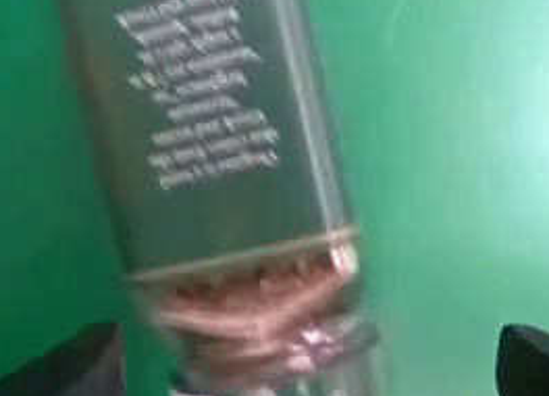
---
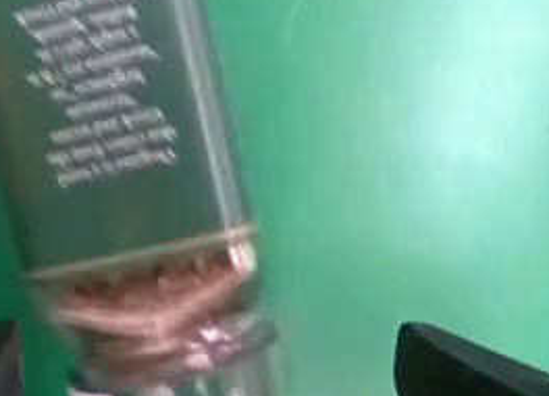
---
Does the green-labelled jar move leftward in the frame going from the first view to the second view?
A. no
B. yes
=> B
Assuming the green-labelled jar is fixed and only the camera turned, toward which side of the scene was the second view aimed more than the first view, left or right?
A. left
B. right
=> B
